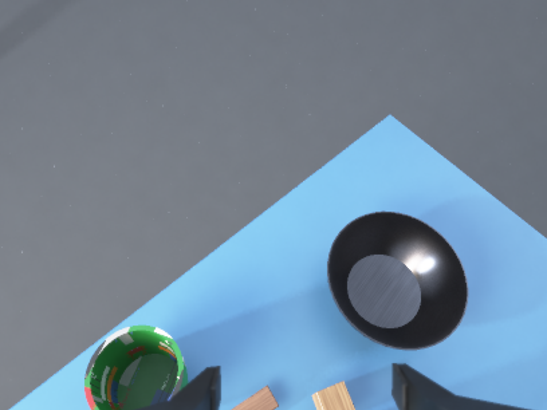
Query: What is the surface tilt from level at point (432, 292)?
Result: around 49°
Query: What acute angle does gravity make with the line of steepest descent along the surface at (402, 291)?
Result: around 90°
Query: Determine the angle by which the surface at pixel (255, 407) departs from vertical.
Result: around 90°
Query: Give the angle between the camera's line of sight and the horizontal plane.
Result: around 61°
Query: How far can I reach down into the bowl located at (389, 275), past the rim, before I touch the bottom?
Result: around 53 mm
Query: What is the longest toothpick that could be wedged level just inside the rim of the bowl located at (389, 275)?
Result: around 159 mm
